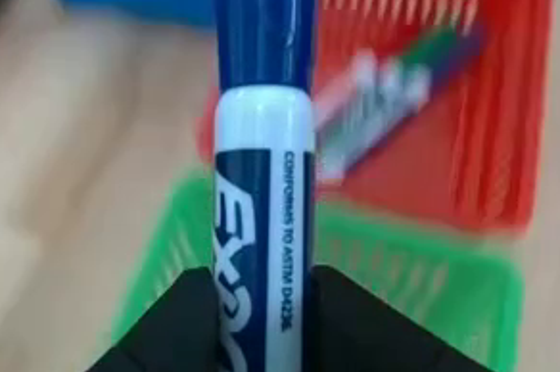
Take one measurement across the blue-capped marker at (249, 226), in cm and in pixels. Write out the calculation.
Physical size ≈ 1.4 cm
Endpoints: (214, 226), (312, 228)
Apparent size = √((312 − 214)² + (228 − 226)²) = 98 px
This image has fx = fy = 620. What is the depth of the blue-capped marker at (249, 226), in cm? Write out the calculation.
Depth = focal length × physical size ÷ apparent size = 620 × 1.4 ÷ 98 = 8.9 cm
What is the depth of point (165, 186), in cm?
27.8
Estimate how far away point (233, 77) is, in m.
0.093
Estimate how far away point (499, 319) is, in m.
0.185
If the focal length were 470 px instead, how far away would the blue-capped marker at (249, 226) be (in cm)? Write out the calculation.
Depth = focal length × physical size ÷ apparent size = 470 × 1.4 ÷ 98 = 6.7 cm
